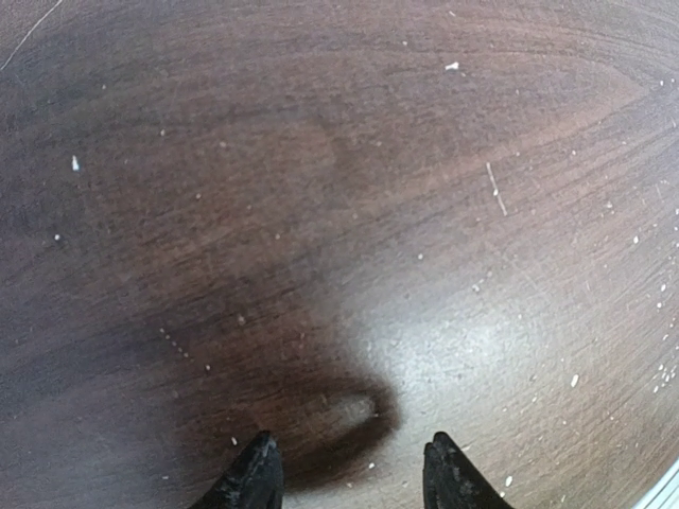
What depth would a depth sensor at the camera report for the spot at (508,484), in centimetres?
12.1
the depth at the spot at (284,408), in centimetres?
9.8
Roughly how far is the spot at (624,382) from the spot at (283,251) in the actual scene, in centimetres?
17.2
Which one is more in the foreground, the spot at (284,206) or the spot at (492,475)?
spot at (284,206)
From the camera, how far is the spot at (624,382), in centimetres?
13.5
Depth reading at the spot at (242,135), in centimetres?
9.0
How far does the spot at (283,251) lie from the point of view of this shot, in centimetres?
9.5
